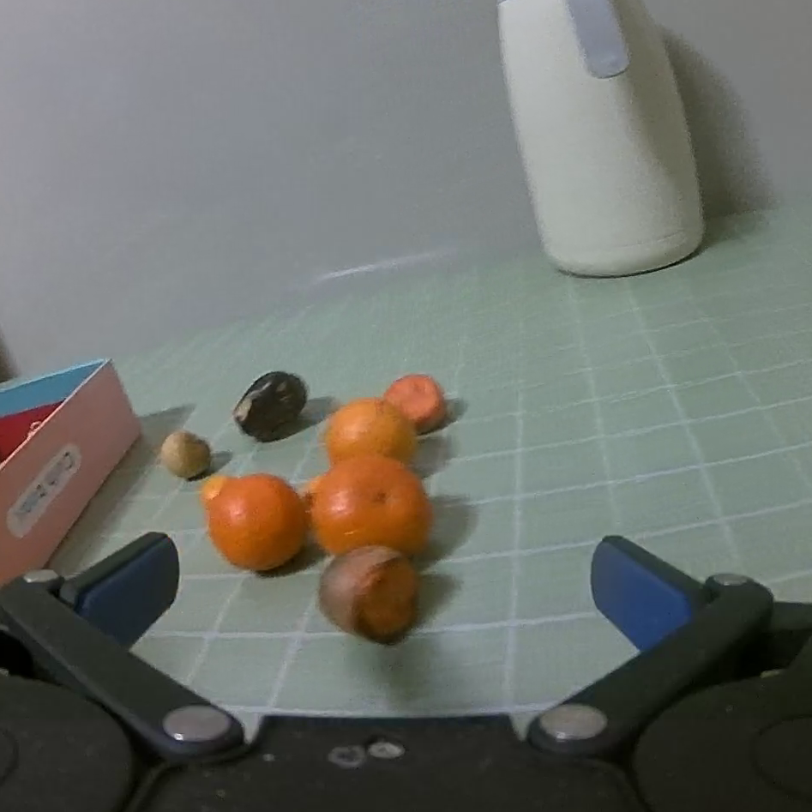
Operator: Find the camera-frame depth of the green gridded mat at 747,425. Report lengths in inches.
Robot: 9.4 inches
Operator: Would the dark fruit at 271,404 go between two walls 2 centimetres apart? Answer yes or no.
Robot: no
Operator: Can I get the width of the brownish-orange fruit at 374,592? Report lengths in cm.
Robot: 3.2 centimetres
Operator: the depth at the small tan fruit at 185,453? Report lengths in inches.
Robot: 13.2 inches
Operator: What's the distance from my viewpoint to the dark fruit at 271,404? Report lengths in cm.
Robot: 34.8 centimetres
